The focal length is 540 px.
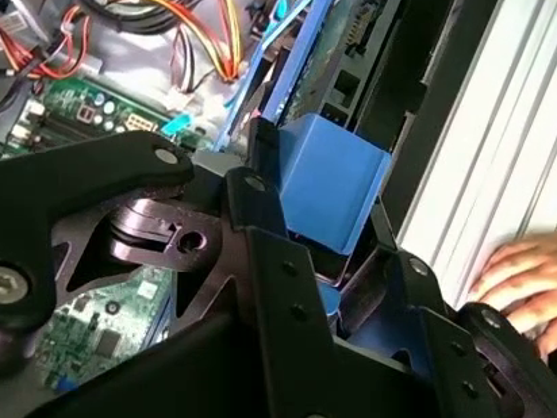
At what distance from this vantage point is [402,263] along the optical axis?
0.416ft

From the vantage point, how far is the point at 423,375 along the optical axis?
91mm

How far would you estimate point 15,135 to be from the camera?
38.6 cm

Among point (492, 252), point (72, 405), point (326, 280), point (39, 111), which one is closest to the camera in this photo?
point (72, 405)

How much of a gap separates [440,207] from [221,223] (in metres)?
0.431

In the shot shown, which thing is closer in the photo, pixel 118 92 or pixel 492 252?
pixel 118 92

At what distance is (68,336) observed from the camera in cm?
41.7

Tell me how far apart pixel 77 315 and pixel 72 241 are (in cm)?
35.9

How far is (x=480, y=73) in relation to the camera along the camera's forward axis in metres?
0.516

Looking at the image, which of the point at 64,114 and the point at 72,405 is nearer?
the point at 72,405

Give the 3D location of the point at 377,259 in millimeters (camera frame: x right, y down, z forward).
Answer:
(25, 13, 136)

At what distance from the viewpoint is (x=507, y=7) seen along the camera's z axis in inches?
20.45

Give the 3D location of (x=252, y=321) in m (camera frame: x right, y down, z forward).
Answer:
(-0.004, 0.017, 0.080)

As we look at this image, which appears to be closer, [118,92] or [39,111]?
[39,111]

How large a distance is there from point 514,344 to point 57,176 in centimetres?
9.9

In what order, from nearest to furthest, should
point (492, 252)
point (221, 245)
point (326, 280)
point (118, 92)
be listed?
point (221, 245) < point (326, 280) < point (118, 92) < point (492, 252)

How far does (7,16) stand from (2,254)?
1.193 feet

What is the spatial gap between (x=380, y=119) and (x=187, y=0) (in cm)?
28.2

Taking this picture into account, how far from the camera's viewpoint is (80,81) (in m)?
0.411

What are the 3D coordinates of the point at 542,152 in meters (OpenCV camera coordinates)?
(0.264, -0.057, 0.536)

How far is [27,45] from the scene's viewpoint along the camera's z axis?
14.69 inches

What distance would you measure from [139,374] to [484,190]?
505 mm

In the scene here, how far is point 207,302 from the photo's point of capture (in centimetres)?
10.1
